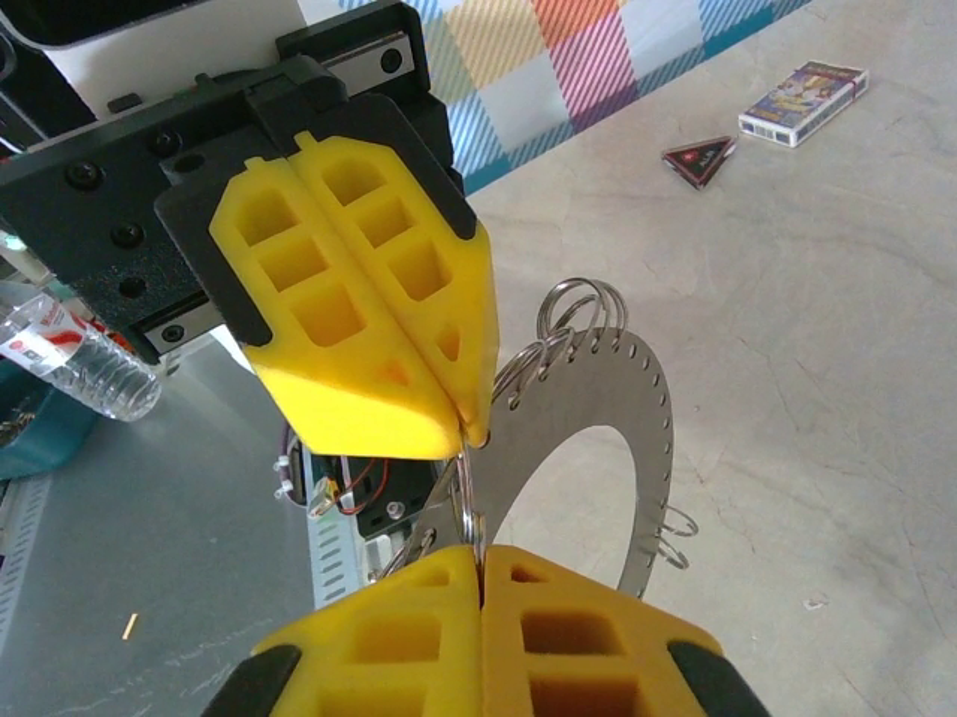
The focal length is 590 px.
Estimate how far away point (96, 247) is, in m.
0.12
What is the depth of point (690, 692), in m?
0.06
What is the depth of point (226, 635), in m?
0.45
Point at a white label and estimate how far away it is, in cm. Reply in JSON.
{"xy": [51, 339], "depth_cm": 57.8}
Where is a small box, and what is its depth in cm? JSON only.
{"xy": [818, 90], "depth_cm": 50.9}
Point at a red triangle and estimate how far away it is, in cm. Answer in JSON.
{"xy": [696, 163], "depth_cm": 53.7}
